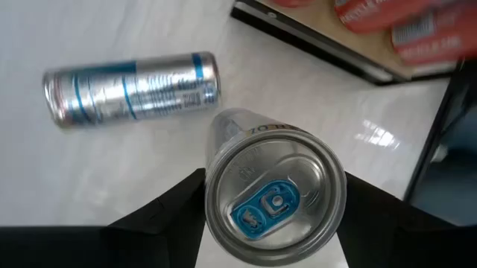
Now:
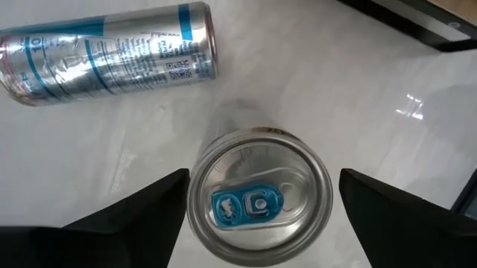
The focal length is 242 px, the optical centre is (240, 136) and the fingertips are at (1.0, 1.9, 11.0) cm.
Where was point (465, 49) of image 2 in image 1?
[391, 84]
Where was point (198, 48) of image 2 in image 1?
[207, 83]
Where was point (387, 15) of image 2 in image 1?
[338, 61]
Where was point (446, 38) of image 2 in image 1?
[378, 77]
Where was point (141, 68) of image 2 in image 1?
[164, 98]
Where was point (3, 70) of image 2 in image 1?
[53, 100]
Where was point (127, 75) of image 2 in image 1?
[151, 103]
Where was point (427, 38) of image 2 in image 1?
[366, 77]
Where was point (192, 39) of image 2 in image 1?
[203, 76]
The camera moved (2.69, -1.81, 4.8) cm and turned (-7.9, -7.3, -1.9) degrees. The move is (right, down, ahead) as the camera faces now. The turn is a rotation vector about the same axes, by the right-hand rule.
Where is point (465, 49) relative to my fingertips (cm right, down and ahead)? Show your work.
In image 1: (391, 84)
Lens distortion: small
Without the rotation = (391, 84) rotated by (7.9, 7.3, 1.9) degrees = (448, 47)
Shift in x = 448 - 465 = -17 px
Pixels from centre = 448 - 240 = 208 px
Depth = (focal length * move right - pixels from centre * move ahead) / shift = (242 * 2.69 - 208 * 4.8) / (-17) = (650.98 - 998.4) / (-17) = -347.42 / (-17) = 20.4 cm
Right of the camera ≈ 19.2 cm
Down from the camera ≈ -7.4 cm
From the fingertips = (right, down, depth) - fingertips = (19.2, -7.4, 20.4) - (1.0, 1.9, 11.0) = (18.2, -9.3, 9.4) cm
Would closing now pinch that exact spot? no
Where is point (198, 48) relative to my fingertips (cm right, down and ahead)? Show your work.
In image 1: (207, 83)
Lens distortion: small
Without the rotation = (207, 83) rotated by (7.9, 7.3, 1.9) degrees = (240, 47)
Shift in x = 240 - 198 = 42 px
Pixels from centre = 240 - 240 = 0 px
Depth = (focal length * move right - pixels from centre * move ahead) / shift = (242 * 2.69 - 0 * 4.8) / 42 = (650.98 - 0) / 42 = 650.98 / 42 = 15.5 cm
Right of the camera = (x - centre x) * depth / focal length = (198 - 240) * 15.5 / 242 = -2.7 cm
Down from the camera = (y - centre y) * depth / focal length = (48 - 136) * 15.5 / 242 = -5.6 cm
From the fingertips = (right, down, depth) - fingertips = (-2.7, -5.6, 15.5) - (1.0, 1.9, 11.0) = (-3.7, -7.5, 4.5) cm
Would closing now pinch that exact spot? no
